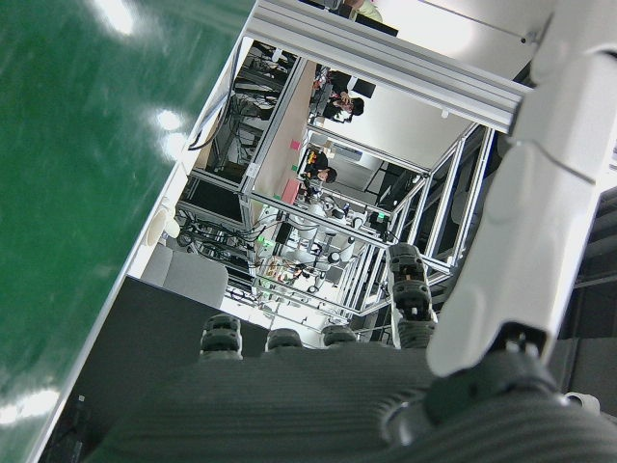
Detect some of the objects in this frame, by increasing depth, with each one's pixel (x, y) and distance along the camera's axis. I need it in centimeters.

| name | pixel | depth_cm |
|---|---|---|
| aluminum frame | [487, 98] | 58.5 |
| gray chair | [195, 277] | 182.7 |

